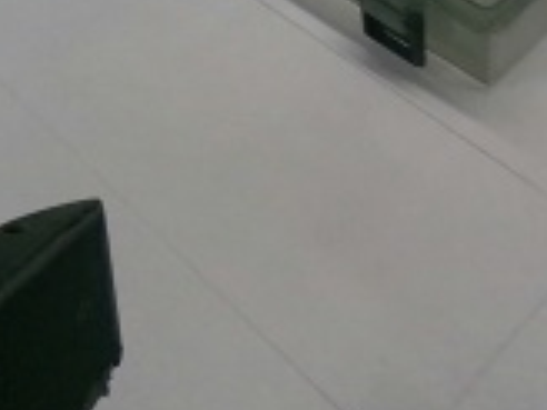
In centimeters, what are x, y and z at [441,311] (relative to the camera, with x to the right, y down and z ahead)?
(5.1, 3.2, 21.4)

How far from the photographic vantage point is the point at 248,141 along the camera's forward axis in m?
0.263

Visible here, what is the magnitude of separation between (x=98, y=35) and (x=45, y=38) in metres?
0.023

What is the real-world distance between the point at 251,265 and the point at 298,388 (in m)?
0.044

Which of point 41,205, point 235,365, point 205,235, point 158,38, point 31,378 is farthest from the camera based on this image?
point 158,38

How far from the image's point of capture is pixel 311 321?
225 mm

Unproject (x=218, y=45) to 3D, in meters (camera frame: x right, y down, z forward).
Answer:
(-0.020, -0.062, 0.288)

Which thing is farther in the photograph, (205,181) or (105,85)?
(105,85)

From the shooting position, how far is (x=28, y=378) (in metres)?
0.077

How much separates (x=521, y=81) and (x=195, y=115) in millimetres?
119

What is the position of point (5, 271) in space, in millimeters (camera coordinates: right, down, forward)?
(-26, 7, 77)

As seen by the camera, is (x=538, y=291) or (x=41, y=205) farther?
(x=41, y=205)

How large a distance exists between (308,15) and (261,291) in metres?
0.114

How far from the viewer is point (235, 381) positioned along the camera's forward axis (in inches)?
8.79

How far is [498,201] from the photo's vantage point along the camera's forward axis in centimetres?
22.5

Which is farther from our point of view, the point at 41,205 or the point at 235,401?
the point at 41,205

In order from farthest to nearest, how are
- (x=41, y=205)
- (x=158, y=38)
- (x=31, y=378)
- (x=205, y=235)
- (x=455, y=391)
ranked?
(x=158, y=38)
(x=41, y=205)
(x=205, y=235)
(x=455, y=391)
(x=31, y=378)

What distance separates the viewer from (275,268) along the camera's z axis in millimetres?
237

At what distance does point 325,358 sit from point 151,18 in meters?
0.161

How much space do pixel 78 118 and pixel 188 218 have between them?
2.63 inches

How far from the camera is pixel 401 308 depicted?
218 millimetres

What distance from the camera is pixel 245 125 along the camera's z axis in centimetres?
26.7

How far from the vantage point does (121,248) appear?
0.257m
